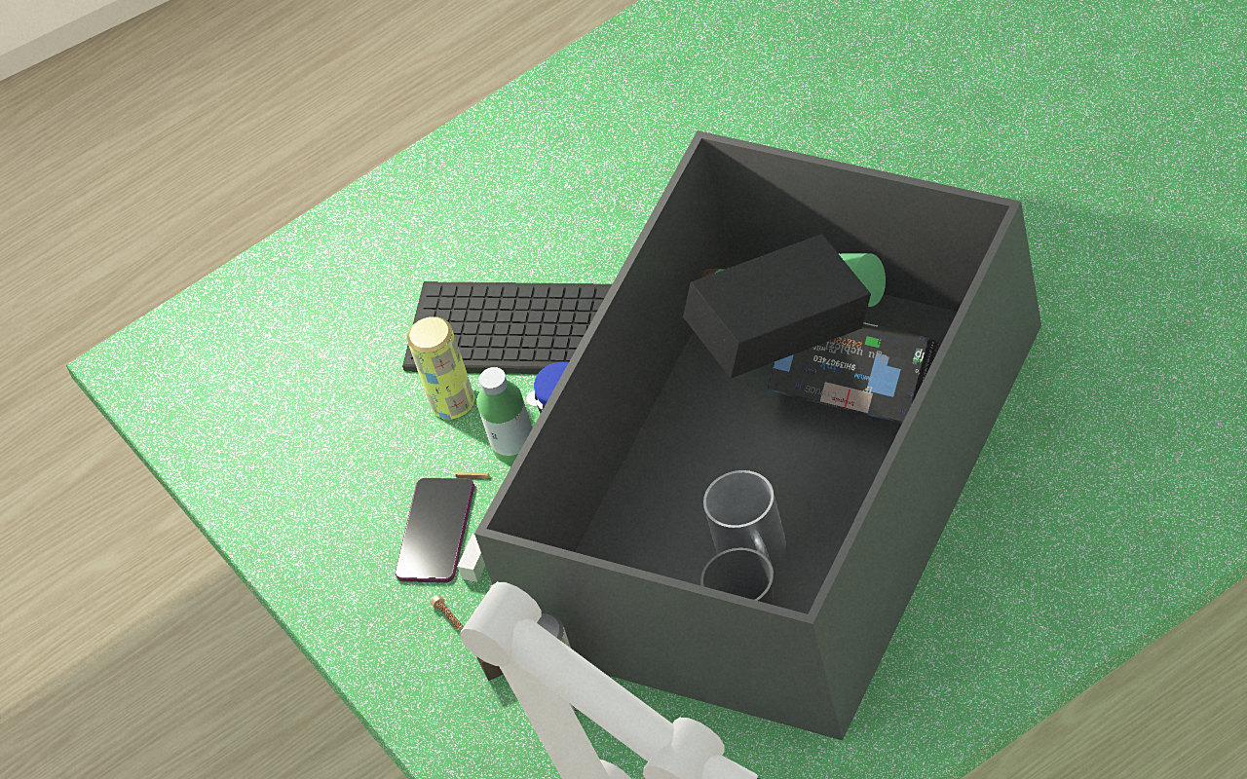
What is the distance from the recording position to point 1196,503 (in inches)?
182.92

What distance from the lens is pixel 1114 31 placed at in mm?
5106

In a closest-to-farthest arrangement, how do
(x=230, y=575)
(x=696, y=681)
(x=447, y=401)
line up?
(x=696, y=681) → (x=447, y=401) → (x=230, y=575)

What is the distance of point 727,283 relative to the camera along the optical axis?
15.183 ft

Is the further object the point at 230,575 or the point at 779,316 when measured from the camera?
the point at 230,575

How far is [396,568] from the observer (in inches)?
188.42

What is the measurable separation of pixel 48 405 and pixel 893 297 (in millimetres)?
1661

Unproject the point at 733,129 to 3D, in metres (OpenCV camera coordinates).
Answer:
(0.134, -0.317, 5.120)

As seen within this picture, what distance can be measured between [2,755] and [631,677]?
139.7 centimetres

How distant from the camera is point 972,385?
4666 mm

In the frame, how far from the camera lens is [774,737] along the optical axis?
4.555 m

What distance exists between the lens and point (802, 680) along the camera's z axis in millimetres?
4470

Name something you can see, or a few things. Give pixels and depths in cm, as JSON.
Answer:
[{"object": "block", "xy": [472, 562], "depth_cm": 474.8}, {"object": "can", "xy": [440, 367], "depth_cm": 483.7}]

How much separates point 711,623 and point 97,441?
180.0 centimetres

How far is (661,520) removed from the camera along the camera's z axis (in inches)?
187.55

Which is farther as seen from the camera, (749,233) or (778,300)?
(749,233)

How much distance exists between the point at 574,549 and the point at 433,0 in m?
1.898

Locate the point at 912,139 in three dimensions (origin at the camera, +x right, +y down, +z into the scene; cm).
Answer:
(34.8, -30.1, 505.7)
